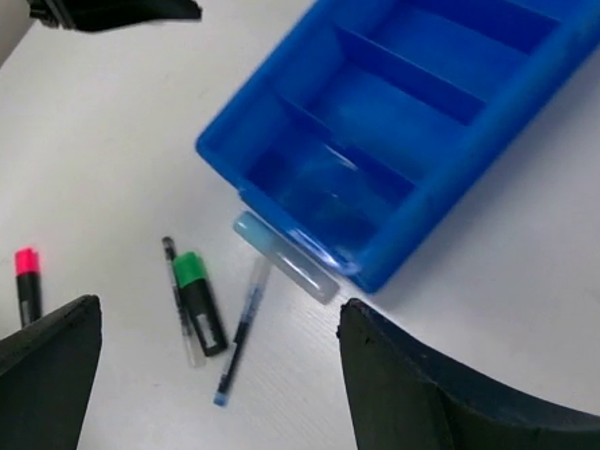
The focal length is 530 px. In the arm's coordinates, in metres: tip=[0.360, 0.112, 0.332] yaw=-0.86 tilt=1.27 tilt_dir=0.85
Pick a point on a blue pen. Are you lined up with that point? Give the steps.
Blue pen: pixel (261, 267)
Where the gripper would land if lowered straight down: (397, 398)
Offset right in the image ≈ -0.114 m
Offset up in the image ≈ 0.125 m
Image right, in the arm's axes = (cos(yaw), sin(yaw)) = (cos(-0.86), sin(-0.86)) = (0.652, -0.758)
Image up, in the arm's axes = (-sin(yaw), cos(yaw)) = (0.758, 0.652)
Move = offset right × image right + offset up × image up = -0.114 × (0.652, -0.758) + 0.125 × (0.758, 0.652) = (0.020, 0.168) m
Goal = tip + move = (0.360, 0.112) + (0.020, 0.168) = (0.380, 0.280) m
Length of the move = √(0.020² + 0.168²) = 0.169 m
Lined up (within 0.02 m)? 0.169 ≥ 0.02, so no
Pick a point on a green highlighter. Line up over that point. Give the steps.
Green highlighter: pixel (195, 292)
Where the gripper would land if lowered straight down: (397, 398)
Offset right in the image ≈ -0.178 m
Offset up in the image ≈ 0.104 m
Image right, in the arm's axes = (cos(yaw), sin(yaw)) = (cos(-0.86), sin(-0.86)) = (0.652, -0.758)
Image up, in the arm's axes = (-sin(yaw), cos(yaw)) = (0.758, 0.652)
Move = offset right × image right + offset up × image up = -0.178 × (0.652, -0.758) + 0.104 × (0.758, 0.652) = (-0.037, 0.203) m
Goal = tip + move = (0.360, 0.112) + (-0.037, 0.203) = (0.323, 0.315) m
Length of the move = √((-0.037)² + 0.203²) = 0.206 m
Already lined up (within 0.02 m)? 0.206 ≥ 0.02, so no
